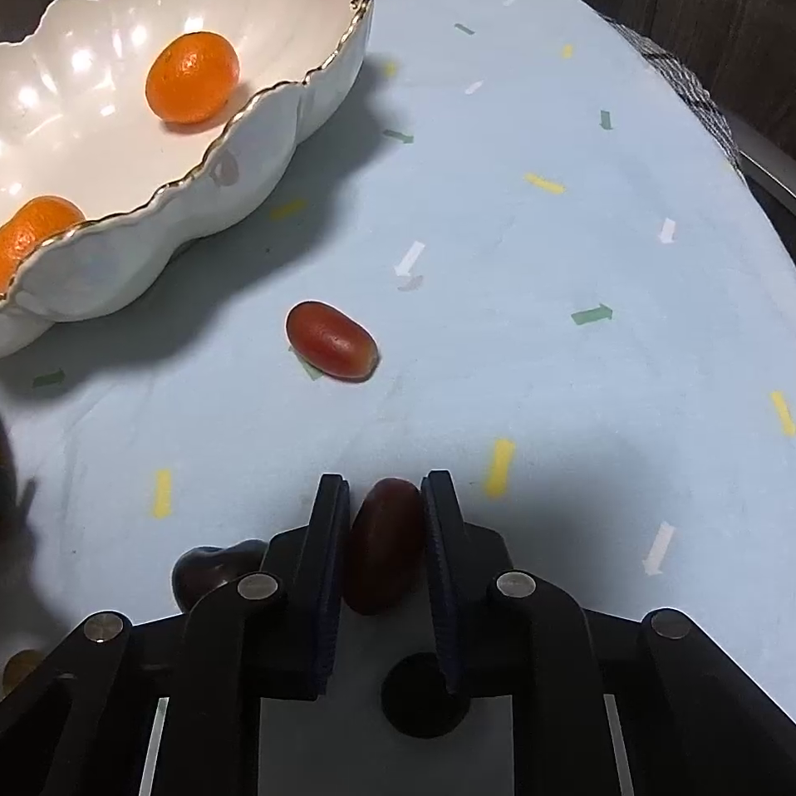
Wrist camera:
In the wrist camera image, does the dark red oblong fruit at x=326, y=338 need to be moved right or left to be at the bowl at x=50, y=113? left
is the bowl at x=50, y=113 closer to the camera than the dark red oblong fruit at x=326, y=338 or farther? one word please farther
So if the bowl at x=50, y=113 were to go to where the cloth at x=585, y=308 is, what's that move in the camera's left/right, up/down and forward/back? (in inches) 10.6 inches to the right, 5.3 inches down and 3.6 inches back
In the photo, compared with the dark red oblong fruit at x=326, y=338, is the bowl at x=50, y=113 down or up? up
